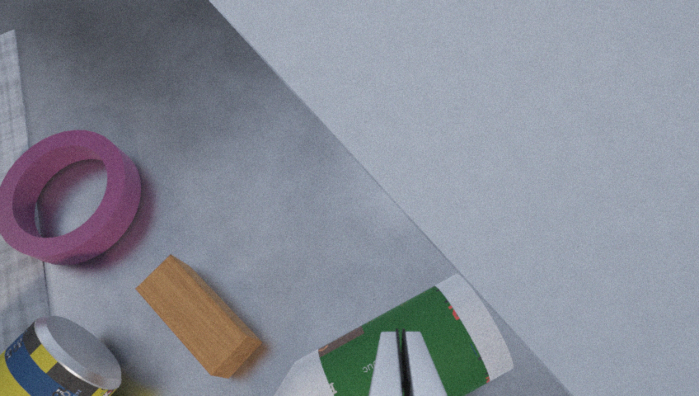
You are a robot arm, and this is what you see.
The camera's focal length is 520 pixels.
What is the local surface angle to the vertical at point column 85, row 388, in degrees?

28

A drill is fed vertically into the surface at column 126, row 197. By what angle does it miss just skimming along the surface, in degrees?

0

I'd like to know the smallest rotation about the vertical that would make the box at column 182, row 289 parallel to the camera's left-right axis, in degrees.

43

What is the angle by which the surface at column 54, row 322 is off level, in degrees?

90

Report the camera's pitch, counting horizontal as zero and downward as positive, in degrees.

66

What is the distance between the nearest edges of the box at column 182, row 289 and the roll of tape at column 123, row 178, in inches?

2.3

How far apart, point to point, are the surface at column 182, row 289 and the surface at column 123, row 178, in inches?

4.2

